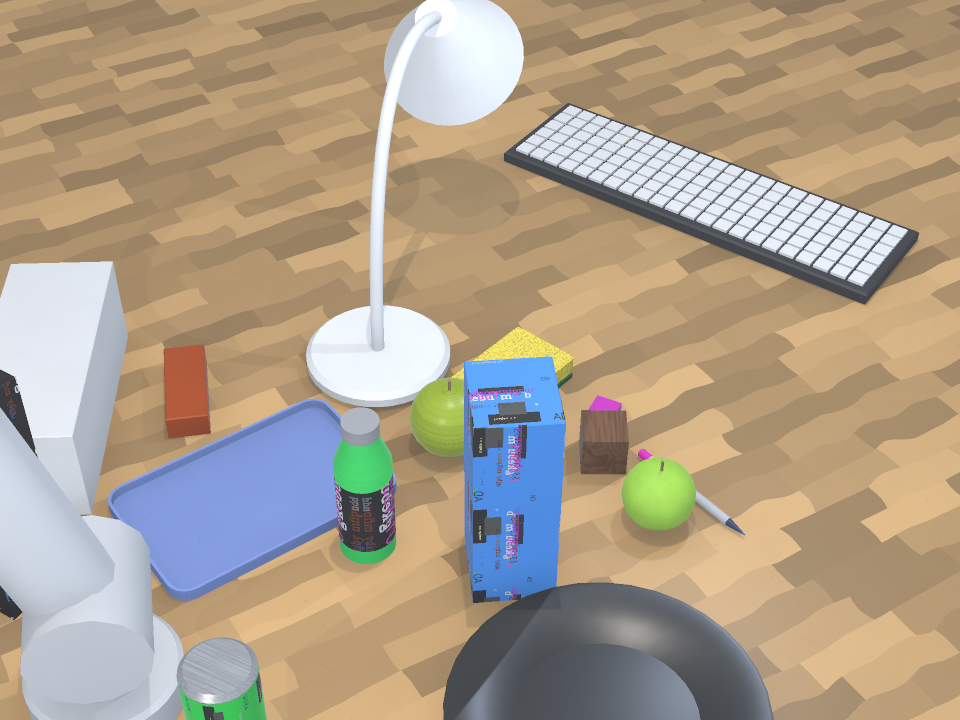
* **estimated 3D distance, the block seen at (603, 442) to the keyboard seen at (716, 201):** 0.41 metres
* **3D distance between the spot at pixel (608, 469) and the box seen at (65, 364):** 0.47 metres
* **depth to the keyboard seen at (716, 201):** 1.56 metres
